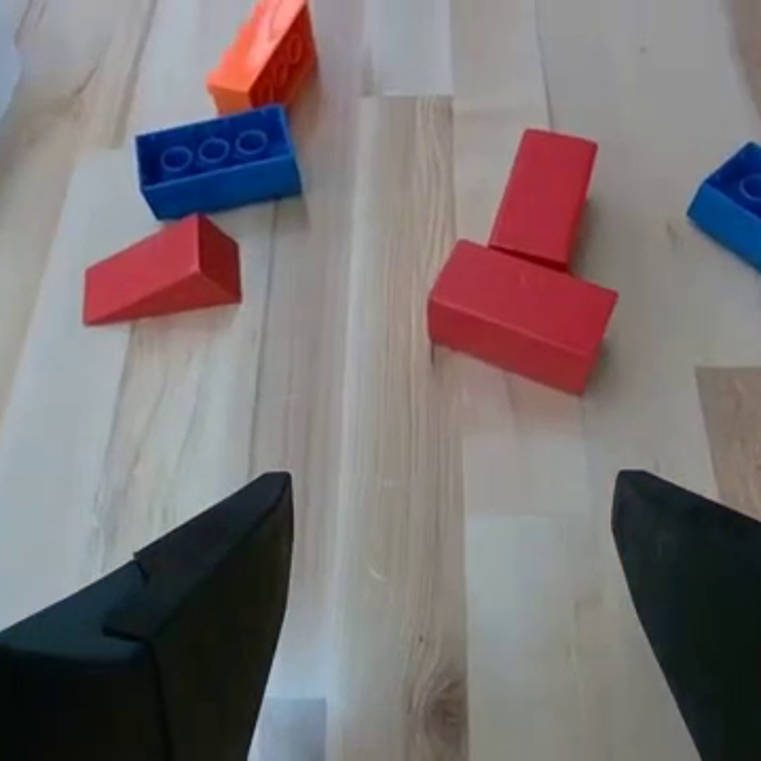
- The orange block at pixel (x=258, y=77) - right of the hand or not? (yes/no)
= No
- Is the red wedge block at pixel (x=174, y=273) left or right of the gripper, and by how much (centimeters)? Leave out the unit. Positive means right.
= -9.3
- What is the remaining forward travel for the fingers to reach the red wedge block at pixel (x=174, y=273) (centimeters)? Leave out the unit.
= 16.4
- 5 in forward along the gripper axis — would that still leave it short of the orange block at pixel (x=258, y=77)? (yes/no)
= Yes
